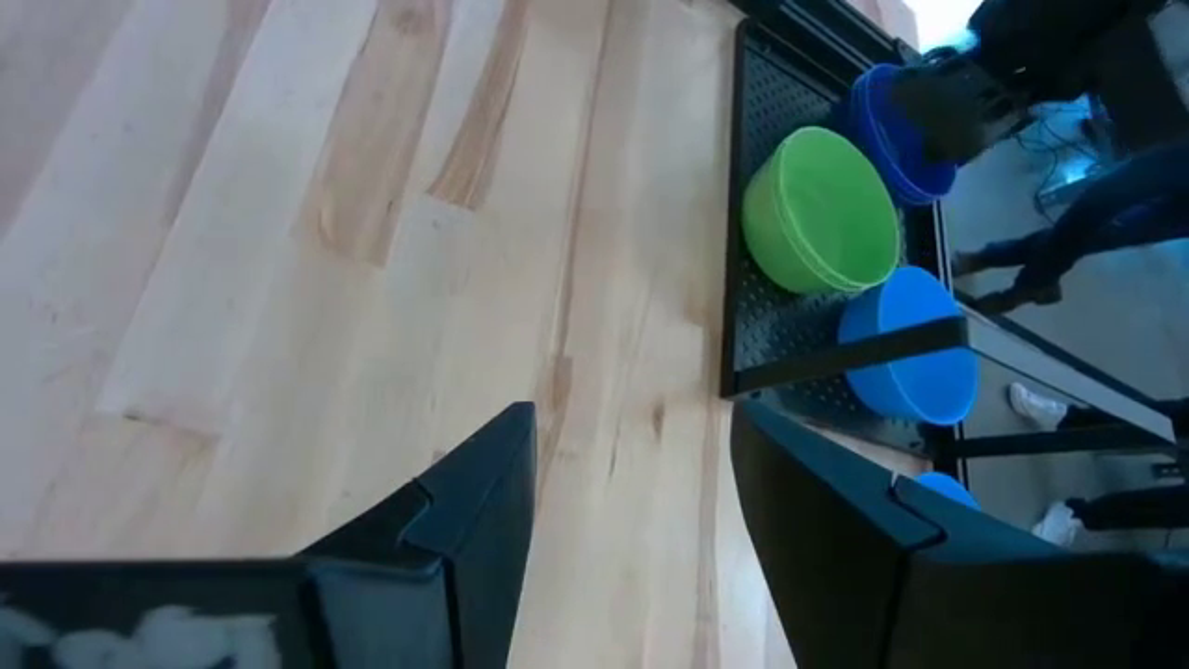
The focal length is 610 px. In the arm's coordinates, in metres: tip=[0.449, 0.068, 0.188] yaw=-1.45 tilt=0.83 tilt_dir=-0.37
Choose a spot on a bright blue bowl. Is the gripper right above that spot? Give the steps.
Bright blue bowl: at (901, 303)
Spot straight below the gripper: (412, 502)
Error right in the picture ~ 0.366 m
Error up in the picture ~ 0.167 m
Picture right, in the arm's axes = (cos(yaw), sin(yaw)) = (cos(-1.45), sin(-1.45)) = (0.121, -0.993)
Picture up, in the arm's axes = (-sin(yaw), cos(yaw)) = (0.993, 0.121)
Move = error right * picture right + error up * picture up = 0.366 * (0.121, -0.993) + 0.167 * (0.993, 0.121) = (0.210, -0.343) m
Goal = tip + move = (0.449, 0.068) + (0.210, -0.343) = (0.659, -0.275) m
Length of the move = sqrt(0.210**2 + (-0.343)**2) = 0.402 m
Lined up (within 0.02 m)? 0.402 >= 0.02, so no
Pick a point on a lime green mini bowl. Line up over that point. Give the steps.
Lime green mini bowl: at (820, 210)
Spot straight below the gripper: (412, 502)
Error right in the picture ~ 0.285 m
Error up in the picture ~ 0.229 m
Picture right, in the arm's axes = (cos(yaw), sin(yaw)) = (cos(-1.45), sin(-1.45)) = (0.121, -0.993)
Picture up, in the arm's axes = (-sin(yaw), cos(yaw)) = (0.993, 0.121)
Move = error right * picture right + error up * picture up = 0.285 * (0.121, -0.993) + 0.229 * (0.993, 0.121) = (0.262, -0.255) m
Goal = tip + move = (0.449, 0.068) + (0.262, -0.255) = (0.711, -0.187) m
Length of the move = sqrt(0.262**2 + (-0.255)**2) = 0.366 m
Lined up before the move (within 0.02 m)? 0.366 >= 0.02, so no
